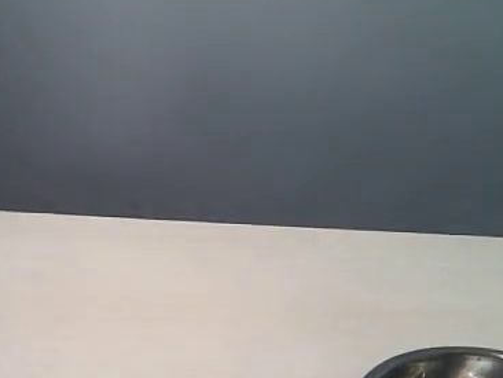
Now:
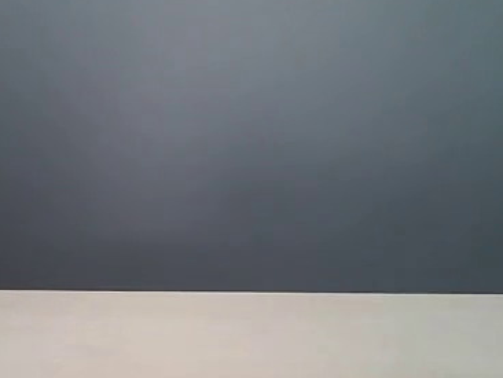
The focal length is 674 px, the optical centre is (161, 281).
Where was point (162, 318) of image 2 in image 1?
[110, 244]
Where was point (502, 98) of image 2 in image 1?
[455, 34]
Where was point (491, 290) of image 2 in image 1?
[425, 223]
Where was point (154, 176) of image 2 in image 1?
[107, 93]
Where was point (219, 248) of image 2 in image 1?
[169, 170]
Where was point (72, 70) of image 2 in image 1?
out of view
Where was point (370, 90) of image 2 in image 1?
[328, 17]
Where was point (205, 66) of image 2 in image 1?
out of view
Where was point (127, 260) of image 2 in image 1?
[77, 177]
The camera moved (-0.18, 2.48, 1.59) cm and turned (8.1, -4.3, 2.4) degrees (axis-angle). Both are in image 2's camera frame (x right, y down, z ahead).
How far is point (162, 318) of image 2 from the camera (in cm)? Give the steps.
Match in image 1: (110, 244)
Lens distortion: small
With the camera's turn undone = (110, 244) rotated by (-8.1, 4.3, -2.4) degrees = (161, 341)
Parallax in y = 341 - 318 = 23 px
Pixels from centre = 341 - 281 = 60 px
Depth = (focal length * move down - pixels from centre * move ahead) / parallax = (674 * 2.48 - 60 * 1.59) / 23 = (1671.52 - 95.4) / 23 = 1576.12 / 23 = 68.5 cm
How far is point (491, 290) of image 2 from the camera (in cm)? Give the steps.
Match in image 1: (425, 223)
Lens distortion: small
With the camera's turn undone = (425, 223) rotated by (-8.1, 4.3, -2.4) degrees = (483, 306)
Parallax in y = 306 - 290 = 16 px
Pixels from centre = 306 - 281 = 25 px
Depth = (focal length * move down - pixels from centre * move ahead) / parallax = (674 * 2.48 - 25 * 1.59) / 16 = (1671.52 - 39.75) / 16 = 1631.77 / 16 = 102.0 cm
